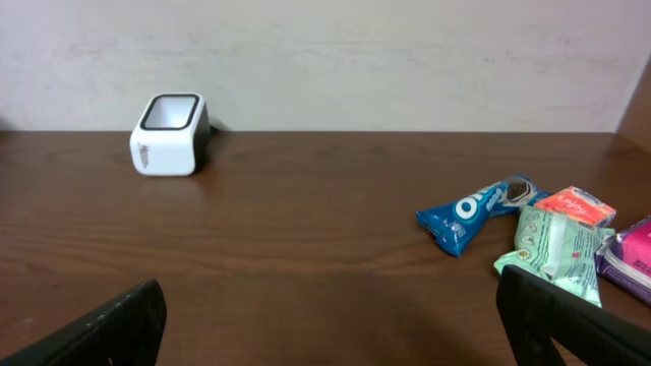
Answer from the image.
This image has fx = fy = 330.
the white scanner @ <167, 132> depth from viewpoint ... 452 mm.
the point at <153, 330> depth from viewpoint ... 90 mm.
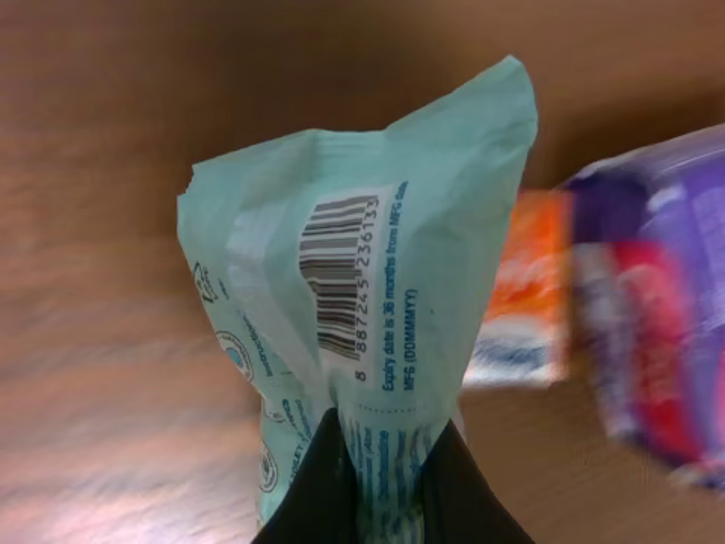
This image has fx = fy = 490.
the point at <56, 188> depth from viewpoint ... 160 mm.
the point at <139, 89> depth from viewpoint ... 169 mm.
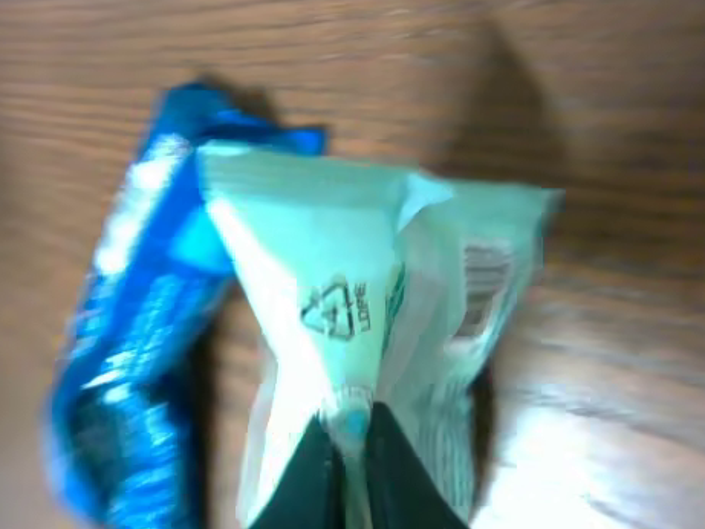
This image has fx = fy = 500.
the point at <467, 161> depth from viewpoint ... 131 mm.
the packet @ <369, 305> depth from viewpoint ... 86 mm.
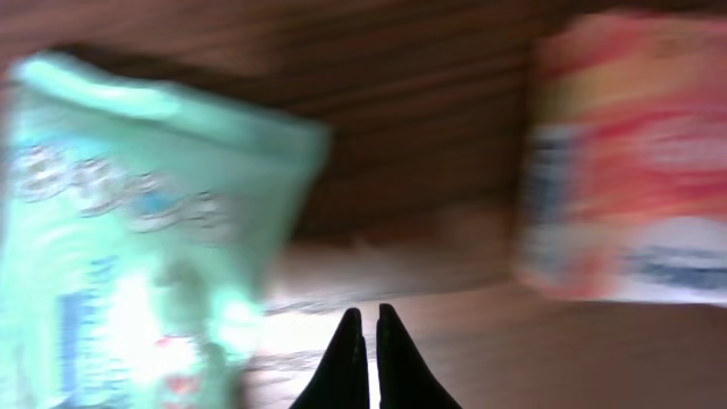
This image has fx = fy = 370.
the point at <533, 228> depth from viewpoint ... 116 mm.
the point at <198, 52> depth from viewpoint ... 108 mm.
